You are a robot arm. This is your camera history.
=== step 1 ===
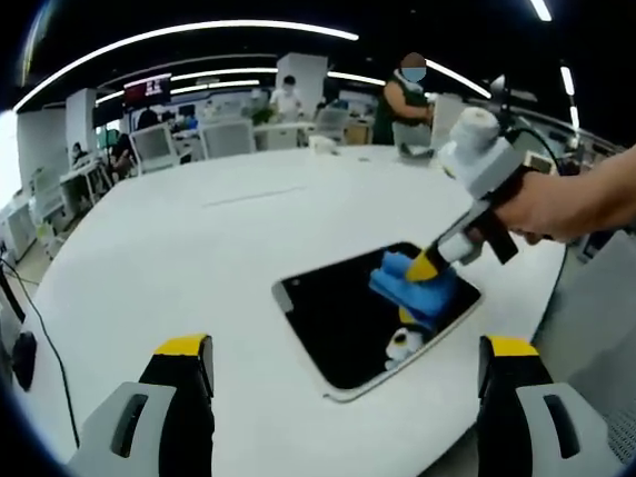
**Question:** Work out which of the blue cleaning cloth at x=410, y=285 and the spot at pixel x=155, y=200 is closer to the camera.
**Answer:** the blue cleaning cloth at x=410, y=285

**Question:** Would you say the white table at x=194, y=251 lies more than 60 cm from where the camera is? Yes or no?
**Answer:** no

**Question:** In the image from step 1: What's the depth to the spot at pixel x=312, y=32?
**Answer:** 341.9 cm

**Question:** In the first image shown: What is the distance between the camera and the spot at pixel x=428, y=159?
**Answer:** 89.3 cm

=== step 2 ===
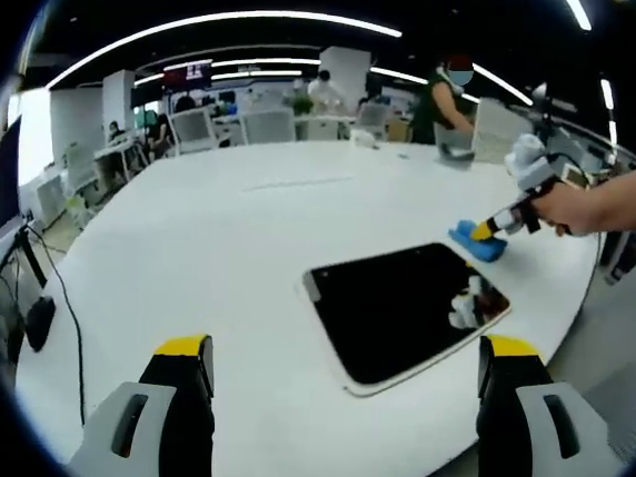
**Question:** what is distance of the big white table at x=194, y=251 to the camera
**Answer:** 32.0 cm

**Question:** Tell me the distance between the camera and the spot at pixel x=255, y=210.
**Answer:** 43.6 cm

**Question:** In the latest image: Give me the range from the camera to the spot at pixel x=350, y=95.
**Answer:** 483.4 cm

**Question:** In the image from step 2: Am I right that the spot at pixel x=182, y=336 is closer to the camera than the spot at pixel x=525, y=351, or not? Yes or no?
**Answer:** no

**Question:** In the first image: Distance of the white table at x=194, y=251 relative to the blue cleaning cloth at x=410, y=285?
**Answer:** 32.1 cm

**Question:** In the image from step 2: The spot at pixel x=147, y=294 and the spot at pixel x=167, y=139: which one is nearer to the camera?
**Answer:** the spot at pixel x=147, y=294

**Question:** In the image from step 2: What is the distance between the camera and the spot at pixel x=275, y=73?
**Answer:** 454.1 cm

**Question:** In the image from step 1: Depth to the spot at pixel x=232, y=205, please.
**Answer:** 50.4 cm

